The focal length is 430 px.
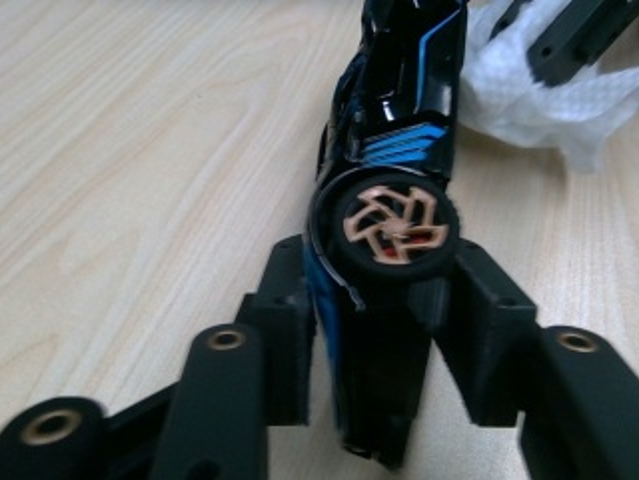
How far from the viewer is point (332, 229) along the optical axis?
0.263 feet

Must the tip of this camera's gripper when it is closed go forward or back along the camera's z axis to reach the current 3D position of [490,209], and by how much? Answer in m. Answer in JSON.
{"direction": "forward", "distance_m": 0.040}

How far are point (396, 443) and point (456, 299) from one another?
0.032 meters

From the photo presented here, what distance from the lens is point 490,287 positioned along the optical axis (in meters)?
0.074

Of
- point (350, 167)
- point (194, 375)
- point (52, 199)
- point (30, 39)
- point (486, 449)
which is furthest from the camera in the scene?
point (30, 39)

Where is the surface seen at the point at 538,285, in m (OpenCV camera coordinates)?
(0.070, 0.014, 0.135)

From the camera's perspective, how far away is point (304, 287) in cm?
7.9

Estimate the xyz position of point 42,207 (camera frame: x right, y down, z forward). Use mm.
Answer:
(-103, -12, 164)

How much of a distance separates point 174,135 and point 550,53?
141 millimetres

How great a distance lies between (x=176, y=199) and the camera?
0.533 feet

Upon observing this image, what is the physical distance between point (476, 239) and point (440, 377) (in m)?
0.051

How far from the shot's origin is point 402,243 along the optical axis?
7.8 cm

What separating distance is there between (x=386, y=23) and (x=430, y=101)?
22 millimetres

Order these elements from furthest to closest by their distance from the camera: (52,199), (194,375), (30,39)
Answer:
(30,39) → (52,199) → (194,375)

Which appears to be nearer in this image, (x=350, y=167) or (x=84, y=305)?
(x=350, y=167)

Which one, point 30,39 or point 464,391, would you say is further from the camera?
point 30,39

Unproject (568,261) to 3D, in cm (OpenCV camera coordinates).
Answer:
(8.2, 0.7, 13.9)

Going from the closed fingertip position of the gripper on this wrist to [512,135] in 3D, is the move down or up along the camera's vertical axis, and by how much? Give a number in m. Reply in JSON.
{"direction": "up", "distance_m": 0.041}

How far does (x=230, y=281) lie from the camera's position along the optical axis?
14.2cm

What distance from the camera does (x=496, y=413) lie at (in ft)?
0.244

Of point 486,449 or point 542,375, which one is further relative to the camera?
point 486,449

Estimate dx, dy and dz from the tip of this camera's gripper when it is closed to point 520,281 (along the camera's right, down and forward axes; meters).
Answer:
(0.050, 0.007, 0.024)

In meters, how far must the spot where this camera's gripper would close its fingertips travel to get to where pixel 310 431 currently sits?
0.048

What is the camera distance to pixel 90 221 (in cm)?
15.9

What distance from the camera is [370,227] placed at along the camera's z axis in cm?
7.9

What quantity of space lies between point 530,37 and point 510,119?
0.024 m

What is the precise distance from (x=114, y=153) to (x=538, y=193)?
0.544ft
